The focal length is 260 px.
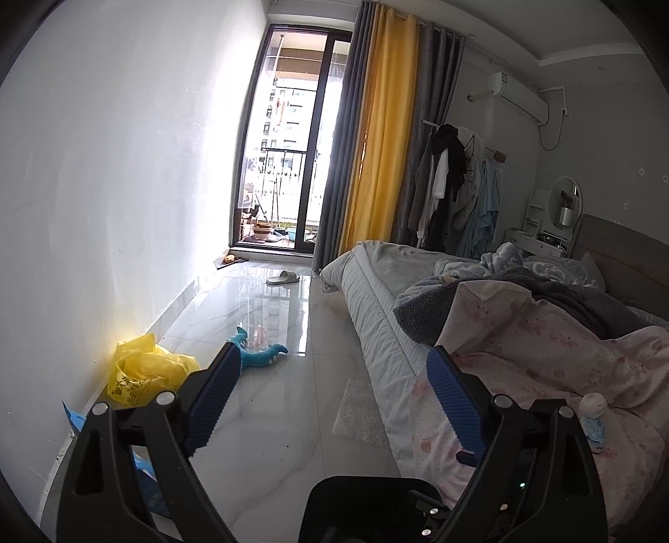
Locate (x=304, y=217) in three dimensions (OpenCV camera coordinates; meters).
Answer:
(-0.247, -0.524, 2.228)

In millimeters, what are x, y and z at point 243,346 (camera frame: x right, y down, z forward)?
(-376, 293, 1021)

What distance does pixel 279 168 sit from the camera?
285.8 cm

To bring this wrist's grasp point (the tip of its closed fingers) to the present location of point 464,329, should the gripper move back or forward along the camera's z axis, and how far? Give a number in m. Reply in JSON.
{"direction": "forward", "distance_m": 0.269}

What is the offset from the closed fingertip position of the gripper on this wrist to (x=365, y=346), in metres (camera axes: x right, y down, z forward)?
(0.104, 0.185, 0.655)

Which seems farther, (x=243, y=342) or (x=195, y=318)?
(x=195, y=318)

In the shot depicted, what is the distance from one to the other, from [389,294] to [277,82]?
9.268 ft

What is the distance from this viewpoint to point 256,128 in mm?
2009

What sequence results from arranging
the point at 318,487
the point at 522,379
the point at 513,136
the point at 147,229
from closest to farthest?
the point at 318,487 → the point at 522,379 → the point at 147,229 → the point at 513,136

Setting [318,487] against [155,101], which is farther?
[155,101]

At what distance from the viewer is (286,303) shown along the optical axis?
4.923 feet

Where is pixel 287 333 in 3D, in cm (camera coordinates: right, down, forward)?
(-21.8, 27.3, 121.0)

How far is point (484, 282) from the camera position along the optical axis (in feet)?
1.370

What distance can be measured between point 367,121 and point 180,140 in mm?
1371

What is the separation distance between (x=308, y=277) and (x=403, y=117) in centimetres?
148.5

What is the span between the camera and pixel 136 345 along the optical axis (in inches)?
24.23

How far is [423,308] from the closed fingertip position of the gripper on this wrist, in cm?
36.8

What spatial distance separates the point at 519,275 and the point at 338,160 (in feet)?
5.250

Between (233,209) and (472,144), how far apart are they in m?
2.136

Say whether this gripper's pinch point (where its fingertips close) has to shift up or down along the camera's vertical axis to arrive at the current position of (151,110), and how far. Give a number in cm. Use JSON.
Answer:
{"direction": "up", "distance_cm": 62.4}

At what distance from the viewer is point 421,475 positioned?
13.35 inches

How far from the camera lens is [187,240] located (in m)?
1.232

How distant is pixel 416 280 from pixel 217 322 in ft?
3.141

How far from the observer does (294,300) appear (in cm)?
155.4

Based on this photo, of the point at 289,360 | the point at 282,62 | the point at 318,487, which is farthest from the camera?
the point at 282,62

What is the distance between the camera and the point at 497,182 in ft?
5.942

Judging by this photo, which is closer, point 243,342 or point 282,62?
point 243,342
